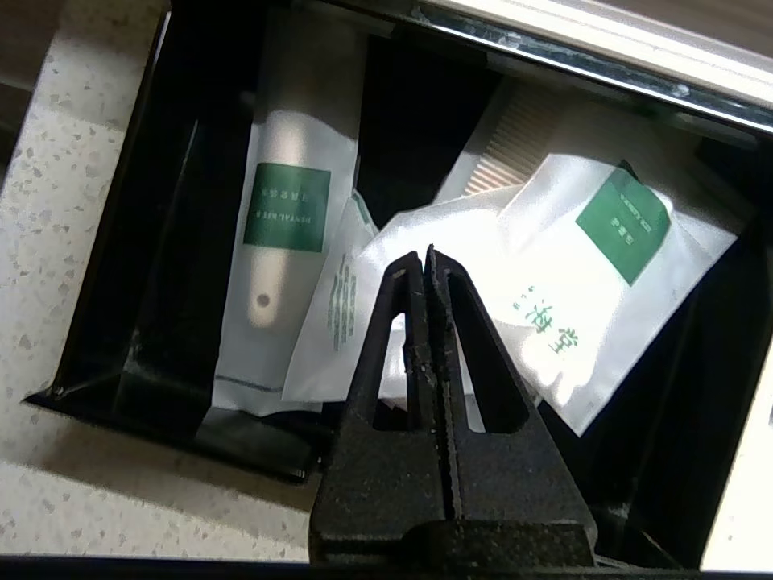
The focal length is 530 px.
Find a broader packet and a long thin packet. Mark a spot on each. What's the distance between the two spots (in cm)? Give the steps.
Broader packet: pixel (589, 273), depth: about 16.6 cm
Long thin packet: pixel (283, 242), depth: about 17.8 cm
Offset in the image plane: about 10.0 cm
Depth offset = 17.8 - 16.6 = 1.2 cm
Total distance = sqrt(offset in the image plane^2 + depth offset^2) = sqrt(10.0^2 + 1.2^2) = 10.1 cm
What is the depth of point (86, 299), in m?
0.155
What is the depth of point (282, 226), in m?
0.177
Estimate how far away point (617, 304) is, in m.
0.168
